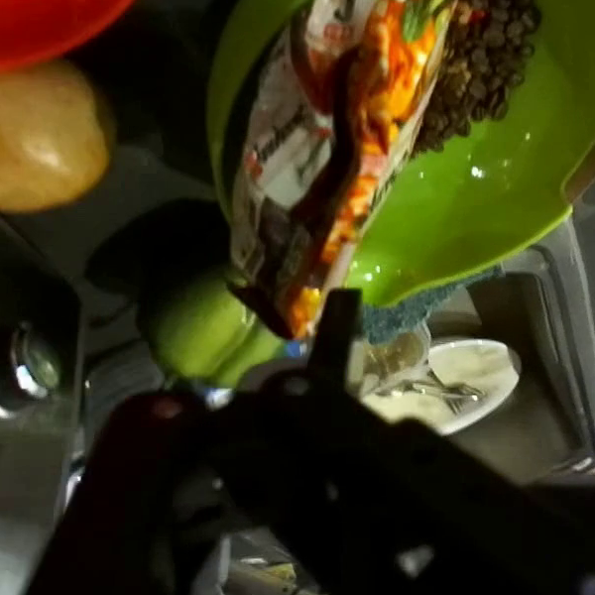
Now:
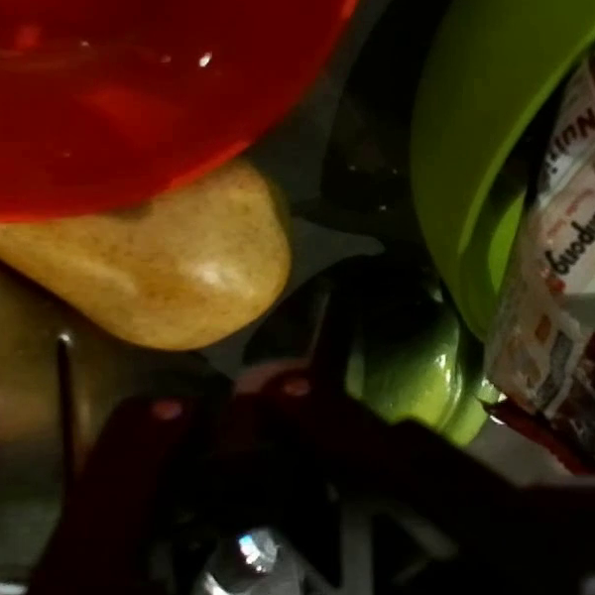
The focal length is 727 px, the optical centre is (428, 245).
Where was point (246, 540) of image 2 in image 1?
[19, 368]
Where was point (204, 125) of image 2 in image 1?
[39, 24]
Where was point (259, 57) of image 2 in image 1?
out of view
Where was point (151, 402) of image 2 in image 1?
on the gripper
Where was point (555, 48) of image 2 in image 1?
[279, 5]
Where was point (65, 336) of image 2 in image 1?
out of view
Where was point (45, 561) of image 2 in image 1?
on the gripper
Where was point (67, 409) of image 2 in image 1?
out of view
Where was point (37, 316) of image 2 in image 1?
out of view
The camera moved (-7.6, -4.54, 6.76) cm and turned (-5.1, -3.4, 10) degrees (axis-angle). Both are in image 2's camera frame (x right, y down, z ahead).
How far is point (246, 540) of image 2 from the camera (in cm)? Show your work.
Match in image 1: (19, 368)
Lens distortion: small
With the camera's turn undone = (19, 368) rotated by (5.1, 3.4, -10) degrees = (100, 362)
Shift in y = 362 − 540 = -178 px
Pixels from centre = 362 − 245 = 117 px
Depth = (focal length × move down − pixels from centre × move ahead) ÷ shift = (727 × (-4.54) − 117 × 6.76) ÷ (-178) = (-3300.58 − 790.92) ÷ (-178) = -4091.5 ÷ (-178) = 23.0 cm
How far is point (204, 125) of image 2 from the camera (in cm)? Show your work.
Match in image 1: (39, 24)
Lens distortion: small
With the camera's turn undone = (39, 24) rotated by (5.1, 3.4, -10) degrees = (46, 28)
Shift in x = 46 − 204 = -158 px
Pixels from centre = 46 − 428 = -382 px
Depth = (focal length × move right − pixels from centre × move ahead) ÷ shift = (727 × (-7.6) − (-382) × 6.76) ÷ (-158) = (-5525.2 − (-2582.32)) ÷ (-158) = -2942.88 ÷ (-158) = 18.6 cm
